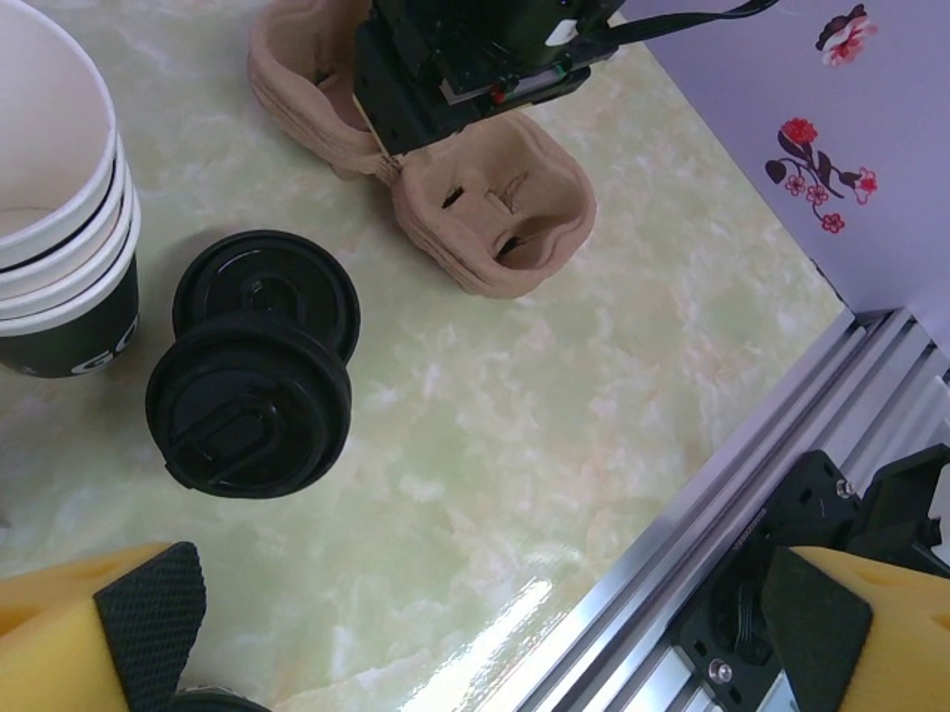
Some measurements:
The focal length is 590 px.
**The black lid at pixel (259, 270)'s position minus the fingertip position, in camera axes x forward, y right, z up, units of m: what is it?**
(0.188, -0.106, 0.071)

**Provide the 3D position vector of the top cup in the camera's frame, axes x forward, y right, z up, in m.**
(0.174, -0.126, 0.073)

